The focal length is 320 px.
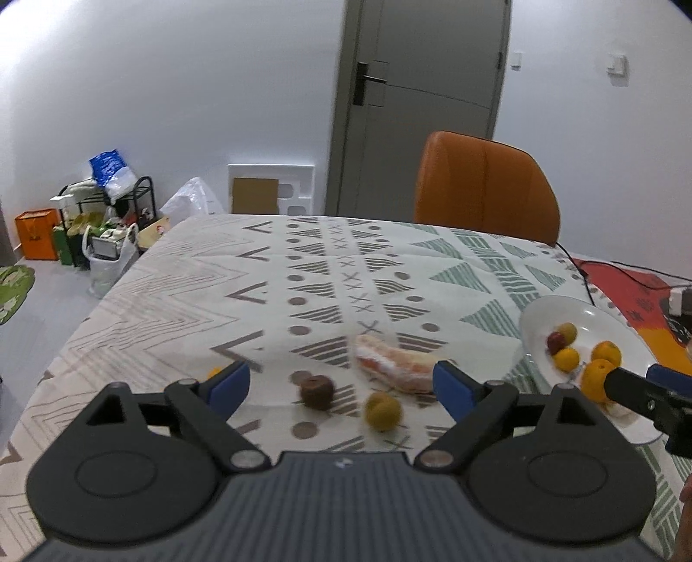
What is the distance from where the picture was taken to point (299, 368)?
0.248m

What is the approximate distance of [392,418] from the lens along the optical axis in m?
0.202

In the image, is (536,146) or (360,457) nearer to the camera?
(360,457)

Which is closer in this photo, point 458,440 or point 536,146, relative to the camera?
point 458,440

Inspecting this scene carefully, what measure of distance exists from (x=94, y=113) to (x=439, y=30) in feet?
6.412

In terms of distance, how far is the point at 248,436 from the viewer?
7.63 inches

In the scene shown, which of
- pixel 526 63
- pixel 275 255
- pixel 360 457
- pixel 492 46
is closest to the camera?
pixel 360 457

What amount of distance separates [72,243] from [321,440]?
6.784 feet

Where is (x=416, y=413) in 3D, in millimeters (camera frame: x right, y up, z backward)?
(55, -93, -223)

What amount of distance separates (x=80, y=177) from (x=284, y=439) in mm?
2149

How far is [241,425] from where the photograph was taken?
7.88 inches

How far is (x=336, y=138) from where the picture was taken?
1.515m

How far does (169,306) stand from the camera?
28.8 cm

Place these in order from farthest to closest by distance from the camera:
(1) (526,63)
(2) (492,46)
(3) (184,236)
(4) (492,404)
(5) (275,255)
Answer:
(2) (492,46), (1) (526,63), (3) (184,236), (5) (275,255), (4) (492,404)

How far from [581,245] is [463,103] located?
3.238 ft

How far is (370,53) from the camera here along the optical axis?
4.183ft

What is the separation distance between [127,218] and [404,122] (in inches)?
63.05

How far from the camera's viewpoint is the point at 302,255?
0.399 metres

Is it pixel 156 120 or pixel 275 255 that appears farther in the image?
pixel 156 120

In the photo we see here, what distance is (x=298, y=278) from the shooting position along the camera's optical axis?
1.165ft

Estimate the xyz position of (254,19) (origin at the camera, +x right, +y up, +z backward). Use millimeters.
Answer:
(-433, 1318, -1117)

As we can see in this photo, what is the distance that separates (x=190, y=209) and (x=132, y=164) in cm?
55.4

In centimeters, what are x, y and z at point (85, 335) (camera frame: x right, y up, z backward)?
(-24.8, -4.5, -23.5)
